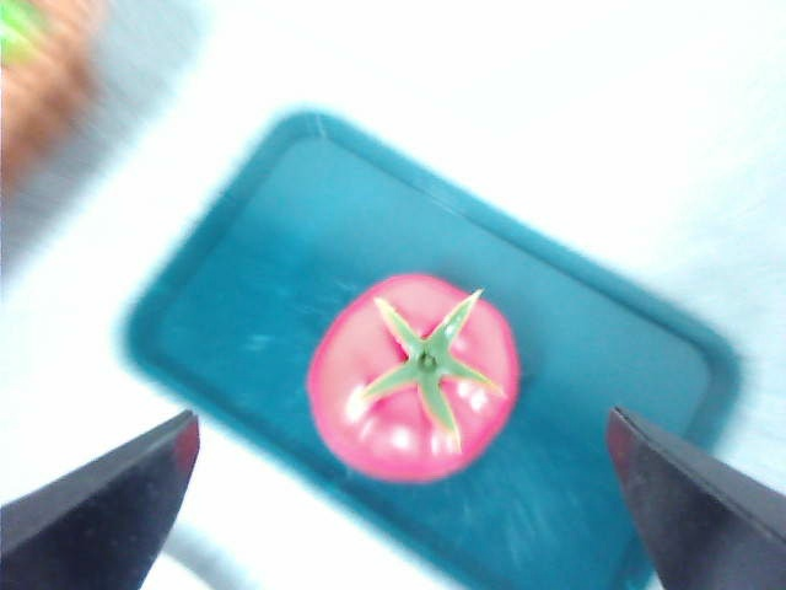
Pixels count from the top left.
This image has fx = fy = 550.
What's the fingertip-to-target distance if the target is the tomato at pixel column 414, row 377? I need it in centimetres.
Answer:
about 6.9 cm
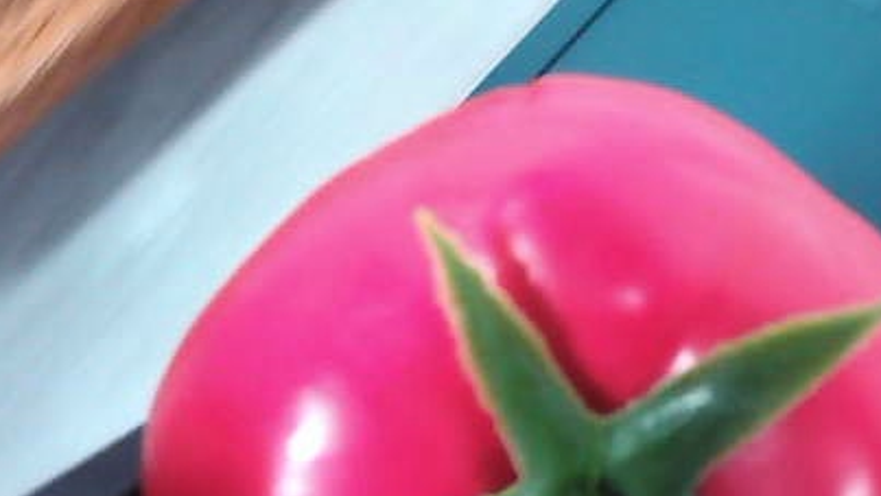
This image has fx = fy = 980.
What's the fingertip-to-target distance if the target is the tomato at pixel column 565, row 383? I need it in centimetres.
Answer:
about 4.4 cm
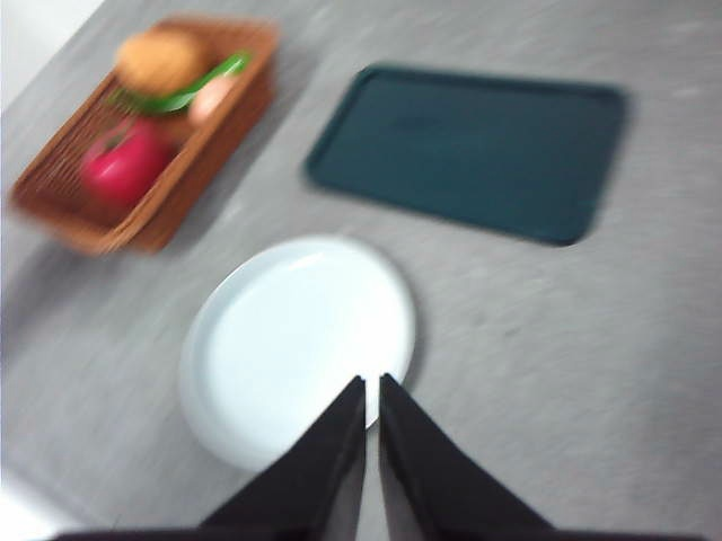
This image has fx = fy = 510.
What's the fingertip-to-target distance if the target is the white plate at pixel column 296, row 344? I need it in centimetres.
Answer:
about 29.0 cm
